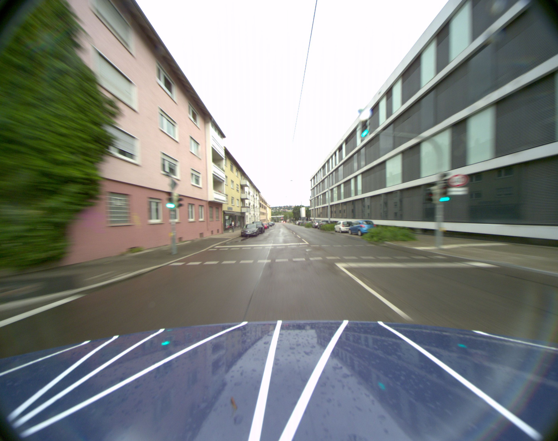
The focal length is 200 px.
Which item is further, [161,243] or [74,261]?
[161,243]

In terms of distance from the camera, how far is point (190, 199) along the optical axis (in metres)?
16.4

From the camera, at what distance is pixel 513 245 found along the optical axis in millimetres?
10138

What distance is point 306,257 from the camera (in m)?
9.08

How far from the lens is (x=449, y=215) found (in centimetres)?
1392

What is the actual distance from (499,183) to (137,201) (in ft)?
63.8

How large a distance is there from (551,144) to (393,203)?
40.0 feet

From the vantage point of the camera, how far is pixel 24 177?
5415 millimetres

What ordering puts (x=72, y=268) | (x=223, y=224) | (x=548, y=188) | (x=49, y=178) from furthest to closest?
1. (x=223, y=224)
2. (x=548, y=188)
3. (x=72, y=268)
4. (x=49, y=178)

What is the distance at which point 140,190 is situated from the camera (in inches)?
419

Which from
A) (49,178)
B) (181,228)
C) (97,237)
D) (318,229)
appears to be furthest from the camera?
(318,229)

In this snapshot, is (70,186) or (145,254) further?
(145,254)

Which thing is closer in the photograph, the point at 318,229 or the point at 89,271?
the point at 89,271

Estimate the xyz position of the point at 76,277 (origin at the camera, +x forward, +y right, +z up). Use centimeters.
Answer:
(606, -628, -168)

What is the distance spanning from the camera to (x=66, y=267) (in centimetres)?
684

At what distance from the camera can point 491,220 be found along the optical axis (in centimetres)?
1109

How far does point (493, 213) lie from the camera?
431 inches

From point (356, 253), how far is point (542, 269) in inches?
221

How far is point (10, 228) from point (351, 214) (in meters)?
34.4

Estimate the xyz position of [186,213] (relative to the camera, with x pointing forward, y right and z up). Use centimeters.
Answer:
(1571, -750, 75)

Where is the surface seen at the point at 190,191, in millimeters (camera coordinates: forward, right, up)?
(16186, -7431, 2552)

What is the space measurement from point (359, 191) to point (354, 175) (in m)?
3.14

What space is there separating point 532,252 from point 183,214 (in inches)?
773
